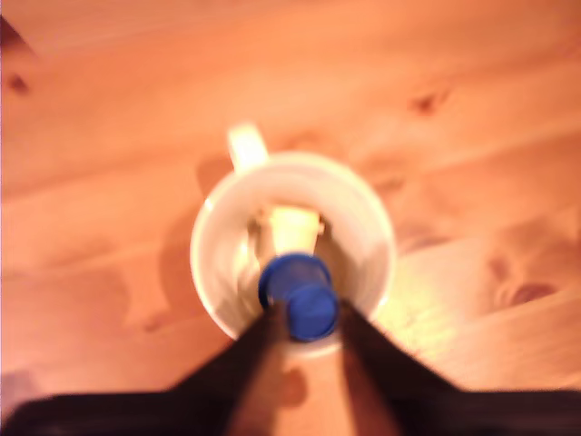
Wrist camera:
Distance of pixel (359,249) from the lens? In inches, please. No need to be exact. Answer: 8in
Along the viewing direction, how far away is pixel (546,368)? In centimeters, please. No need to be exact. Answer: 24cm
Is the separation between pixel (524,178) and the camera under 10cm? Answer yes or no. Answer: no
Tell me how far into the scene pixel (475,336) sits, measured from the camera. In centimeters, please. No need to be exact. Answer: 24cm
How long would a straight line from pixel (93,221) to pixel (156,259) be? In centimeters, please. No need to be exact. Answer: 4cm
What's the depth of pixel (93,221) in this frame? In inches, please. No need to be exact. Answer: 9in
